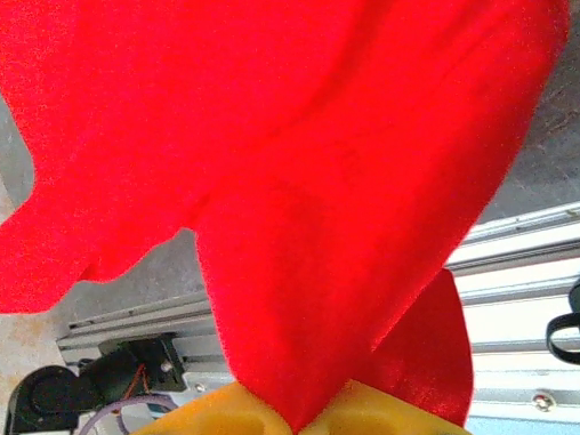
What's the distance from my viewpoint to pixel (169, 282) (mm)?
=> 460 mm.
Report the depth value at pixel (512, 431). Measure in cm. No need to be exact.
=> 25 cm.
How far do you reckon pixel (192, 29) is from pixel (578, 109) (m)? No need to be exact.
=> 0.21 m.
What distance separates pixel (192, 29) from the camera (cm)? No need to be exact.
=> 27 cm.
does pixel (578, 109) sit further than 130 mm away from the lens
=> Yes.
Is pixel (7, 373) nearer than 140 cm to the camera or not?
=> Yes.
